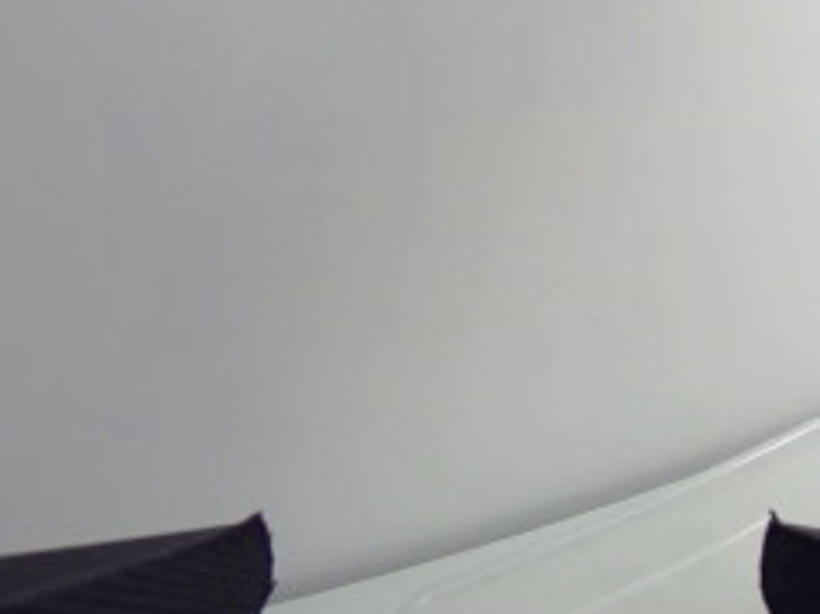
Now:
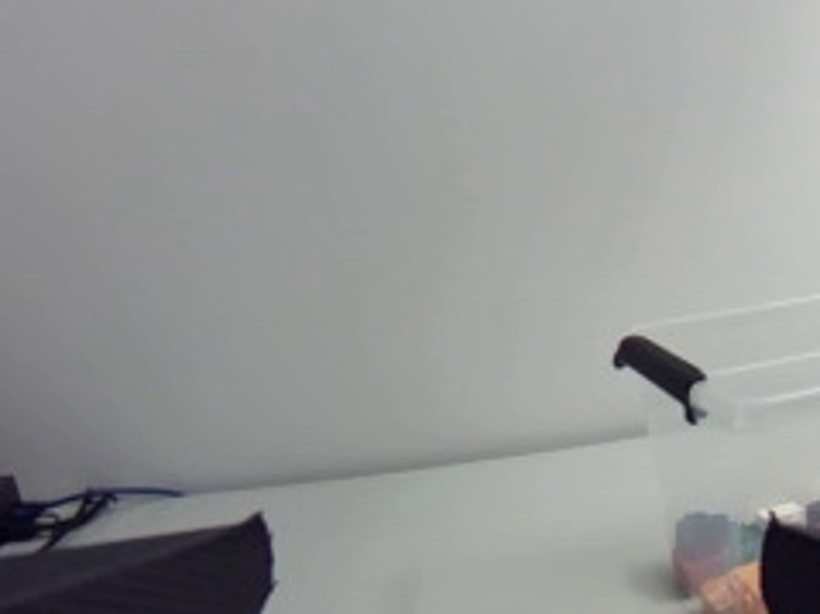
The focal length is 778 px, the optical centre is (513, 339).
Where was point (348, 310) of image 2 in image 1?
[70, 448]
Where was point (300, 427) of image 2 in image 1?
hidden
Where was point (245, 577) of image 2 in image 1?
on the gripper
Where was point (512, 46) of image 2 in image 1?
[242, 70]
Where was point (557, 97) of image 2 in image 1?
[309, 138]
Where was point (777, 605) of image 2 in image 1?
on the gripper
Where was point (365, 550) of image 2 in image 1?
out of view
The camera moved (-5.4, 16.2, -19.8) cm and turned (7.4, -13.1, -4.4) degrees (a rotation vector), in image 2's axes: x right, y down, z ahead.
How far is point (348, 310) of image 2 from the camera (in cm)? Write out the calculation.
Same point in image 1: (70, 448)
Lens distortion: too large to triangulate
Depth ≈ 77.0 cm
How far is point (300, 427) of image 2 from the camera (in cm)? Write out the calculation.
Same point in image 1: hidden, so can't triangulate
Depth ≈ 79.4 cm
